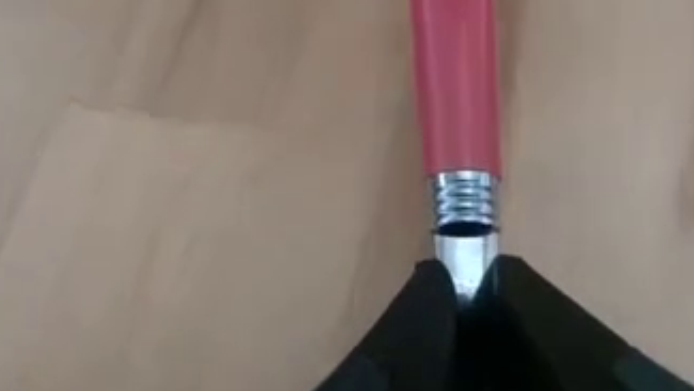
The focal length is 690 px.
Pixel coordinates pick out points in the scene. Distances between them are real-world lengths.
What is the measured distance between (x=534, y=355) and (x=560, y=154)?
6.7 cm

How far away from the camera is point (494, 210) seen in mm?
106

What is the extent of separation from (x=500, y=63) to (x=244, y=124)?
54mm

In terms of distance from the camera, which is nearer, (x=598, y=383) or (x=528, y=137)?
(x=598, y=383)

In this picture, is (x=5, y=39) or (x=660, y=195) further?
(x=5, y=39)

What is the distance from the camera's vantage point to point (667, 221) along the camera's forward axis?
124mm

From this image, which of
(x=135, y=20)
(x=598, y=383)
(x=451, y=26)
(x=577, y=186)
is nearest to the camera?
(x=598, y=383)

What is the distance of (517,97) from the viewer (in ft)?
0.45

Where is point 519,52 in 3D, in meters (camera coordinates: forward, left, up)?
(0.141, -0.036, 0.030)

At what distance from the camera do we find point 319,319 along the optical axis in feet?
0.41

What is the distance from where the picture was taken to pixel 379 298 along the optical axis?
0.409ft

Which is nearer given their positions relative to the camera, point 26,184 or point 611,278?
point 611,278

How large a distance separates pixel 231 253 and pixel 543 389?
0.07 meters

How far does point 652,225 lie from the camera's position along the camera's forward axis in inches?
4.88

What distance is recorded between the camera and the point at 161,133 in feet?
0.47

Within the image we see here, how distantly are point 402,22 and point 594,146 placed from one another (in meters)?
0.05

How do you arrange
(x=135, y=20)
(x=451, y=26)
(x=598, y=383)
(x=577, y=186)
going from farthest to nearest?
(x=135, y=20), (x=577, y=186), (x=451, y=26), (x=598, y=383)

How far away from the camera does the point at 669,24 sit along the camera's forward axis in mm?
140

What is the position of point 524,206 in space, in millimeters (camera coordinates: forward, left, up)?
(128, -33, -2)

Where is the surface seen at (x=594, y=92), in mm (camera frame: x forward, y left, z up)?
(136, -50, 21)

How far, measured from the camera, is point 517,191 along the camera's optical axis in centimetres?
12.9

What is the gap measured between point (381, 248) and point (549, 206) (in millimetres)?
32

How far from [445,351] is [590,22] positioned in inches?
3.75
